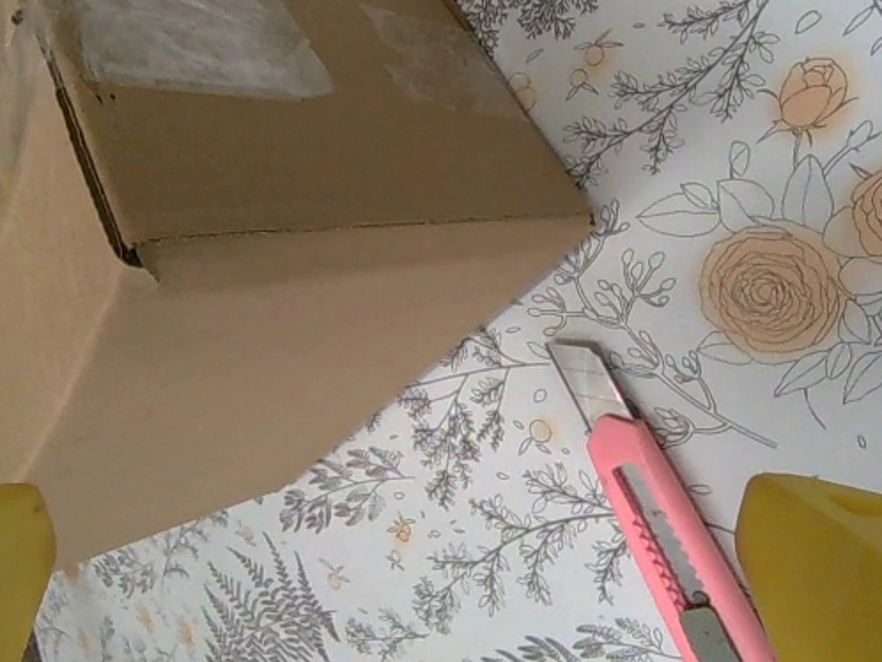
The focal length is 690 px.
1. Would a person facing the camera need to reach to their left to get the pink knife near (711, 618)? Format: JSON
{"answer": "yes"}
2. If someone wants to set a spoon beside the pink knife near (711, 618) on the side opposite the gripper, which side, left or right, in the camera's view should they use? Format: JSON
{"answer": "right"}
